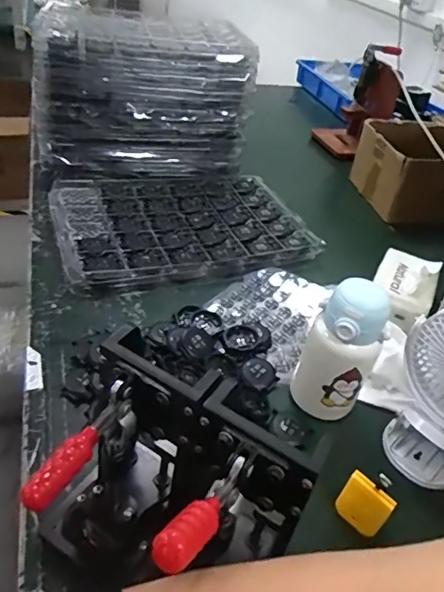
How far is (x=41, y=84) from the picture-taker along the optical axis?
1006mm

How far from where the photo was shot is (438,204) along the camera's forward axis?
105.8 centimetres

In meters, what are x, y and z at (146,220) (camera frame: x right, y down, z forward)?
(-0.138, -0.141, 0.926)

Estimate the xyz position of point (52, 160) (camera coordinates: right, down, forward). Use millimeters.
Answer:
(-363, -292, 1068)

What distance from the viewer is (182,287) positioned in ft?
2.694

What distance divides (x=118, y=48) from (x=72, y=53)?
0.301ft

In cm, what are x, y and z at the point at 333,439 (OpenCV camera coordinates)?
(13.5, 17.3, 63.2)

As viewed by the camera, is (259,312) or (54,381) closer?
(54,381)

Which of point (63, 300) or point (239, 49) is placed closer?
point (63, 300)

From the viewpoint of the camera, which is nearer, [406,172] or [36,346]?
[36,346]

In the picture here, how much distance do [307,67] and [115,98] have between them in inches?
39.07

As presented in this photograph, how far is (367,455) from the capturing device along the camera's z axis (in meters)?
0.621

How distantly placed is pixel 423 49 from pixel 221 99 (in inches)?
35.14

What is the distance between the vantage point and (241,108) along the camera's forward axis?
1.091 m

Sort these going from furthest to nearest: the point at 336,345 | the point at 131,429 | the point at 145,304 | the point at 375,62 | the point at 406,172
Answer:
1. the point at 375,62
2. the point at 406,172
3. the point at 145,304
4. the point at 336,345
5. the point at 131,429

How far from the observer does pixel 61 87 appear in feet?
3.302

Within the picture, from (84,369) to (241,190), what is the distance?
1.818 ft

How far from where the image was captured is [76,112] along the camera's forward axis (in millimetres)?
1005

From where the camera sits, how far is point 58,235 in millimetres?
856

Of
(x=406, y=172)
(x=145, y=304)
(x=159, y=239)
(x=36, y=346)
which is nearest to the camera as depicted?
(x=36, y=346)

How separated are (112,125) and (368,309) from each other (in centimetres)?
72.8

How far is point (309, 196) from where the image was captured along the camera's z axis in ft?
4.420

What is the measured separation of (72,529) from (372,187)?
90.9 cm
